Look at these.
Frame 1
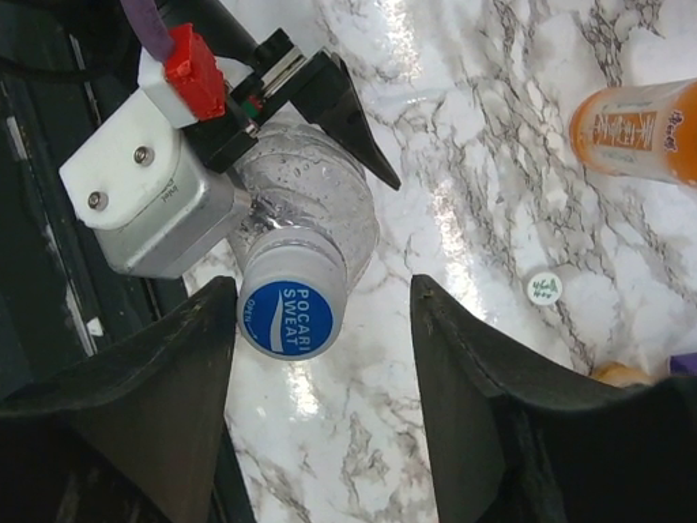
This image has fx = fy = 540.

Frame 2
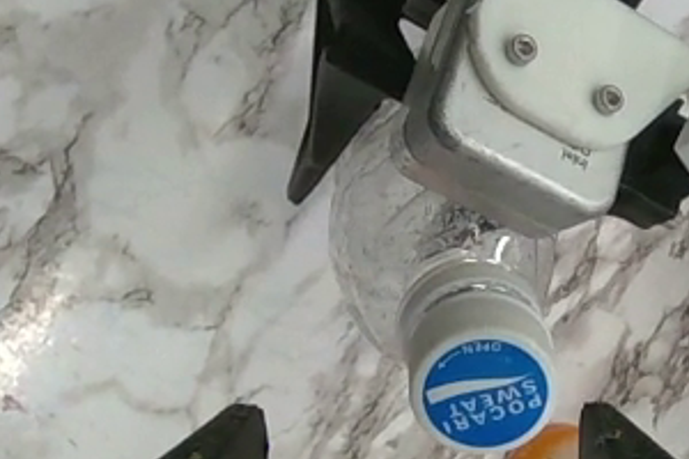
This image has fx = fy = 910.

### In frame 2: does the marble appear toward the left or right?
left

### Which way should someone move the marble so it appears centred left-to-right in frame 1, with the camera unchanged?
left

